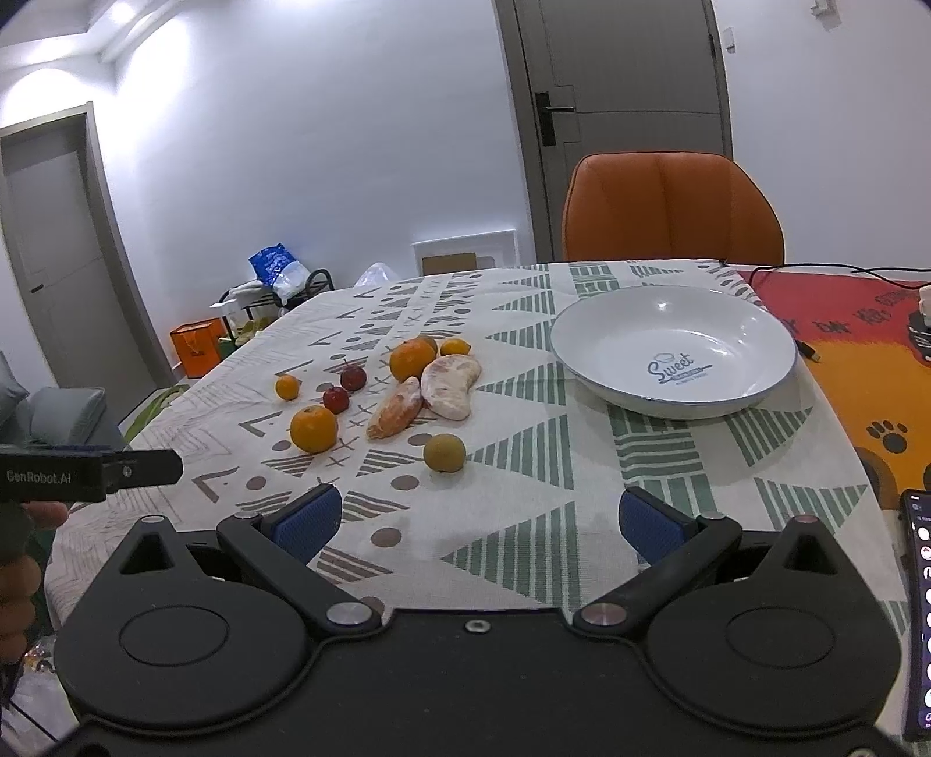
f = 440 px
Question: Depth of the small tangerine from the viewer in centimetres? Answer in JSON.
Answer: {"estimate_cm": 41.1}

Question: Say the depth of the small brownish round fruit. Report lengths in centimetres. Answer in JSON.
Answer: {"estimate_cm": 28.3}

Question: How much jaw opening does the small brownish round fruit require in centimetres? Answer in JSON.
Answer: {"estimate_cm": 2.9}

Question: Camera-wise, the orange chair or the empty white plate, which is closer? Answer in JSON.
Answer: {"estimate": "empty white plate"}

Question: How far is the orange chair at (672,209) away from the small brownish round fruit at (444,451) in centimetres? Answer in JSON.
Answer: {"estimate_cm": 79.1}

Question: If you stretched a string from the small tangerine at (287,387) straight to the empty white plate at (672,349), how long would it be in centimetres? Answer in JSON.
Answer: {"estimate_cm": 37.4}

